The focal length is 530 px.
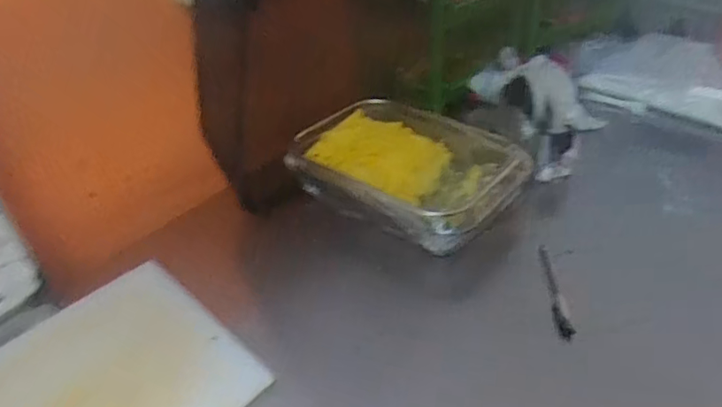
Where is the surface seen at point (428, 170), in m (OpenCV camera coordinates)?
(0.097, -0.047, 0.754)

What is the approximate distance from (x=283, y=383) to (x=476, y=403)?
287 millimetres

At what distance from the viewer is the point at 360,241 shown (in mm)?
730

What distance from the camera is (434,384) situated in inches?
30.50

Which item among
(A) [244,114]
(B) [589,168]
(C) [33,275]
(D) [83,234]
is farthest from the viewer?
(A) [244,114]

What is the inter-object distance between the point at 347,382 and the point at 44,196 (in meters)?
0.490

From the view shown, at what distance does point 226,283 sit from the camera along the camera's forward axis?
76.5cm

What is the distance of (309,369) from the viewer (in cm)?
79.6

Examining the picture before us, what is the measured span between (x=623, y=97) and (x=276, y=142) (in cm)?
63.0

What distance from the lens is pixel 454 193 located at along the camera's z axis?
74.1 cm

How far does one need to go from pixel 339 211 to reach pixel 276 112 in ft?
0.890

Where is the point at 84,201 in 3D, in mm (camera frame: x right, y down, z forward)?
(-372, -3, 710)

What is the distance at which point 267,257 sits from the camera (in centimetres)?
75.6

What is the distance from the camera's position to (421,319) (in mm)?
757

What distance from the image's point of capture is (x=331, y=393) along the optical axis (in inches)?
31.33

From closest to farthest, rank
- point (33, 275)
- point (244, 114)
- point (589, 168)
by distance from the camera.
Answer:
point (33, 275)
point (589, 168)
point (244, 114)

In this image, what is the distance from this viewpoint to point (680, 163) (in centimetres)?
87.3

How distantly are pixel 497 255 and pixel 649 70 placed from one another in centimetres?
58.9

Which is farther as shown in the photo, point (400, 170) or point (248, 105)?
point (248, 105)

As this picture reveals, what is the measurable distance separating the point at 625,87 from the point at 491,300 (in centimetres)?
52.0

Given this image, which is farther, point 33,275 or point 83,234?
point 83,234

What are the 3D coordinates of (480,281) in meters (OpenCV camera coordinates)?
(0.166, 0.108, 0.729)

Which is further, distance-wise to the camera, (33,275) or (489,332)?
(489,332)
